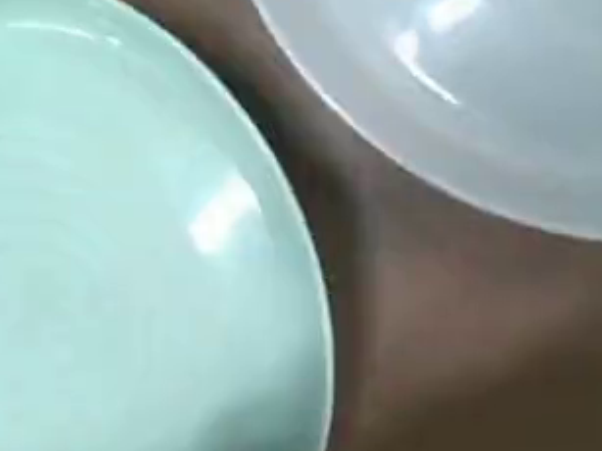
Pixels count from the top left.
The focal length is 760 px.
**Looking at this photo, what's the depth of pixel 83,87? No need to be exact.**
Estimated at 20 centimeters.

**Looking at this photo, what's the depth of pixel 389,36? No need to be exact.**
Estimated at 17 centimeters.

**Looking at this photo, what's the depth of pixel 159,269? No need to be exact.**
Estimated at 20 centimeters.

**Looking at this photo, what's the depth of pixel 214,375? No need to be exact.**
Estimated at 20 centimeters.

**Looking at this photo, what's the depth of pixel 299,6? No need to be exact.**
Estimated at 17 centimeters.

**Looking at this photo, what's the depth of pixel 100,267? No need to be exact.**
Estimated at 20 centimeters.

